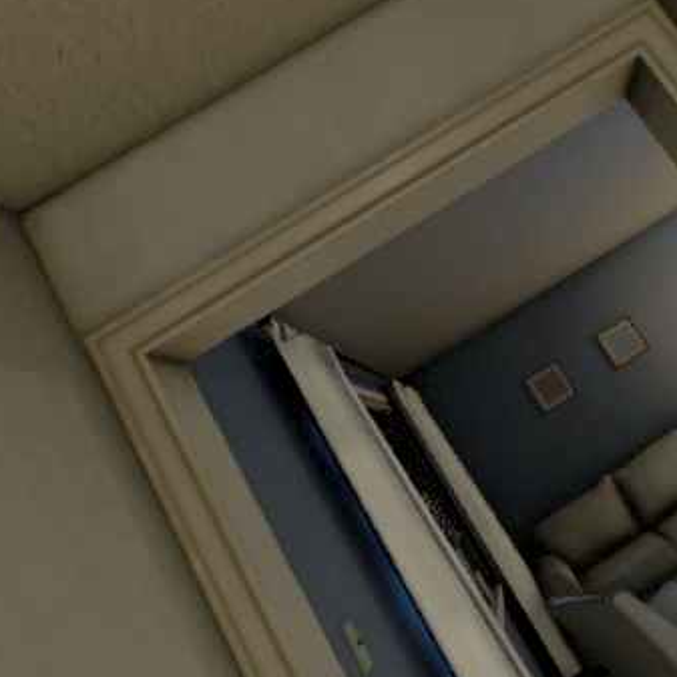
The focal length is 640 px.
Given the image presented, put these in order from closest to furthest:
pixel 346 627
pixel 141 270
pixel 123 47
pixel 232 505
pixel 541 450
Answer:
pixel 123 47 → pixel 232 505 → pixel 141 270 → pixel 346 627 → pixel 541 450

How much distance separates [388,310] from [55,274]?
2221 mm

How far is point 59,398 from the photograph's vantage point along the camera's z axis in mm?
1180

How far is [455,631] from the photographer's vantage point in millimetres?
2000

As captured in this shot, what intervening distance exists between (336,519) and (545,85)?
4.86 feet

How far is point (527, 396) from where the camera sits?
5.35 m

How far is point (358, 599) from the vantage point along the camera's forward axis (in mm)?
1888

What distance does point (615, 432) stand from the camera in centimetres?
512

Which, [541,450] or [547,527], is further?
[541,450]

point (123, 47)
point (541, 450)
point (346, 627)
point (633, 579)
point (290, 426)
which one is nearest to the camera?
point (123, 47)

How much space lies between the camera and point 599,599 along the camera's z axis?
8.21ft

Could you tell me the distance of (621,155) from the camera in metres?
3.04

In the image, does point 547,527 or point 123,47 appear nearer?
point 123,47

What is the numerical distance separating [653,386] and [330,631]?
4.41m

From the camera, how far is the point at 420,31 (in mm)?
1271

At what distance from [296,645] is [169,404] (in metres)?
0.48

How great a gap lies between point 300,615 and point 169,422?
426 mm

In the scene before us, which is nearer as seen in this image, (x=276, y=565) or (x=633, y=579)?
(x=276, y=565)

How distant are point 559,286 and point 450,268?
2.49 meters

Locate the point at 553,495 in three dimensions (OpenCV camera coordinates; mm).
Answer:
(1806, 1303, 5182)

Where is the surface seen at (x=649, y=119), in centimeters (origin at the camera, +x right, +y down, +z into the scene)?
(65, -46, 123)

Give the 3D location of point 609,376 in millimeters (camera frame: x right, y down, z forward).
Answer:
(2326, 328, 5191)

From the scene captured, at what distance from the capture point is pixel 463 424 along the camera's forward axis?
5.46m
